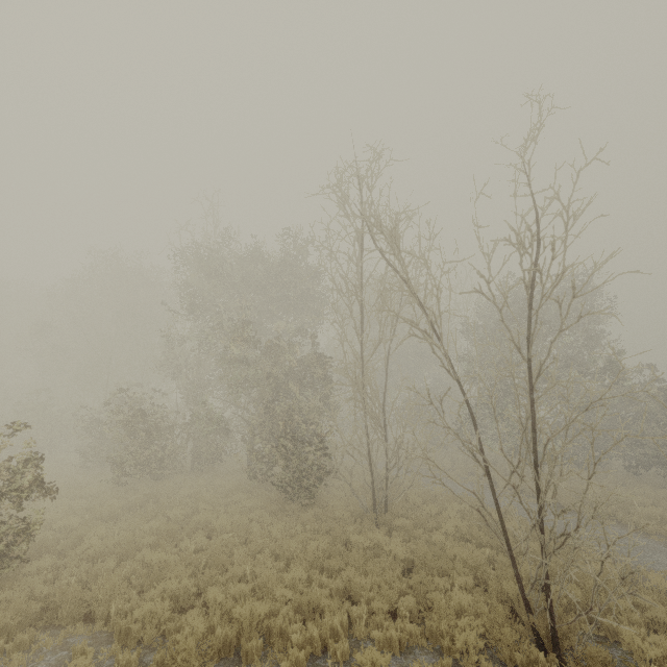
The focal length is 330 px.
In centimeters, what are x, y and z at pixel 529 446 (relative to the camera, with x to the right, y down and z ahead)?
(380, 219, 645)

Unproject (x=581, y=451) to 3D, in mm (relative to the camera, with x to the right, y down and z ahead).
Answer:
(15029, 7182, 20250)

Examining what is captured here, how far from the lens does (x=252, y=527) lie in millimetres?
11117

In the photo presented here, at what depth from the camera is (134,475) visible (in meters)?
15.0

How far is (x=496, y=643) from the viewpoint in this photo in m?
5.68

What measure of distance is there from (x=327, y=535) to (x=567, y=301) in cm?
1806

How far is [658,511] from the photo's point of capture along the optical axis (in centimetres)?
1247

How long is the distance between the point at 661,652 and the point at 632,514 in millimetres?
10248

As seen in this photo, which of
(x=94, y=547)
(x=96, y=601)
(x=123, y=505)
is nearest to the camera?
(x=96, y=601)

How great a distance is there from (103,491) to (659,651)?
17836 mm

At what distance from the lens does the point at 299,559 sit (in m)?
8.70

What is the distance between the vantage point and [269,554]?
367 inches

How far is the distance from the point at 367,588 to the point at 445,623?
197 cm

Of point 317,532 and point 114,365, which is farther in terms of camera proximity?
point 114,365

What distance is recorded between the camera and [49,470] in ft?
58.2

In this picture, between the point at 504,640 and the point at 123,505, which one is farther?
the point at 123,505

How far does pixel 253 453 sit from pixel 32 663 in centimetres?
890

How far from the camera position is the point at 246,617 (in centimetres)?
620

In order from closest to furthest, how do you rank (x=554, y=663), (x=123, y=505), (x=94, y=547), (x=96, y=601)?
(x=554, y=663) < (x=96, y=601) < (x=94, y=547) < (x=123, y=505)

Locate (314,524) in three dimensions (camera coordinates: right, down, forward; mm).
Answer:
(-644, 6388, 11141)
